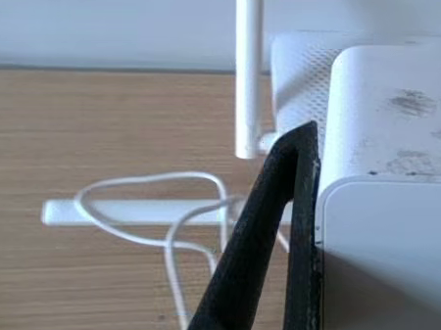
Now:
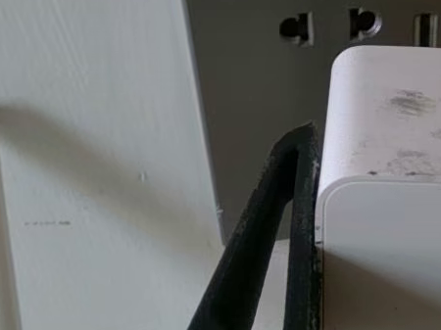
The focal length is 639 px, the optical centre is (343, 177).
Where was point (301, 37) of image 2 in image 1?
out of view
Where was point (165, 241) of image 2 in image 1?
out of view
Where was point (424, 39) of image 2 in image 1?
out of view
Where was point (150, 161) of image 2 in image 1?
out of view
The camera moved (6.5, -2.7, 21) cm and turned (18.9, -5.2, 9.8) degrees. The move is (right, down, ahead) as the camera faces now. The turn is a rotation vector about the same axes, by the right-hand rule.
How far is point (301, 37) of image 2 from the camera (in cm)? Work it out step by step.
In image 1: out of view, so can't triangulate
Depth ≈ 16.3 cm
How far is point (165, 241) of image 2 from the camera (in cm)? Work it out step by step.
In image 1: out of view, so can't triangulate
Depth ≈ 19.8 cm
